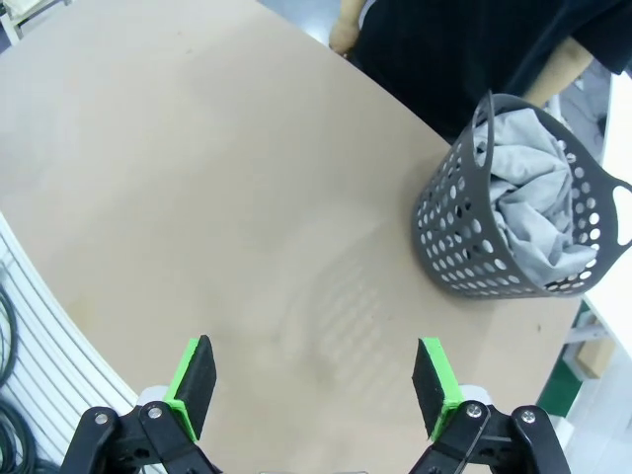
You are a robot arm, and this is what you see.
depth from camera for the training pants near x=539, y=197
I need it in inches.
Around 13.7 inches

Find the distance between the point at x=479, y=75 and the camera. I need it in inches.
Around 19.2 inches

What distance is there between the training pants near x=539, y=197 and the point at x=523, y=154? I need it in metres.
Around 0.052 metres

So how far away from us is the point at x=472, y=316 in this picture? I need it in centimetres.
Around 48.8 centimetres

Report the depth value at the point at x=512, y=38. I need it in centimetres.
Around 40.5 centimetres

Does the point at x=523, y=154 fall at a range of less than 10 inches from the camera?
No

